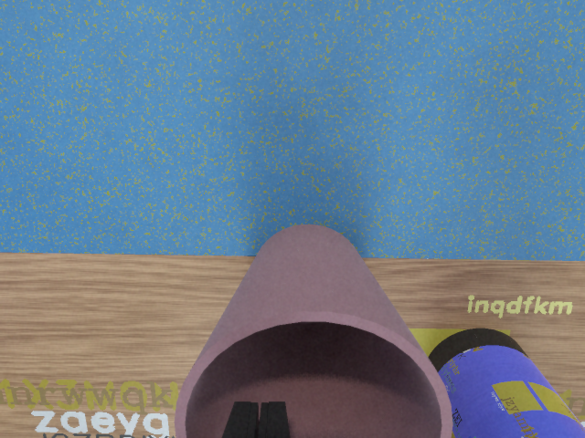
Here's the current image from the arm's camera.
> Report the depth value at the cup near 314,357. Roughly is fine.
8 inches
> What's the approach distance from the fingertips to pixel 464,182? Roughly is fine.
4 inches
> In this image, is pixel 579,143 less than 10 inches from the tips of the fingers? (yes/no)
yes
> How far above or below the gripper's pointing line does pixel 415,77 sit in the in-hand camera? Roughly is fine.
4 inches up
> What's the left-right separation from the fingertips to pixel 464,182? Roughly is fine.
3 inches right
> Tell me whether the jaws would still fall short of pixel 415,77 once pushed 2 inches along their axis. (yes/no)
yes
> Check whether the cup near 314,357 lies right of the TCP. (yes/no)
yes
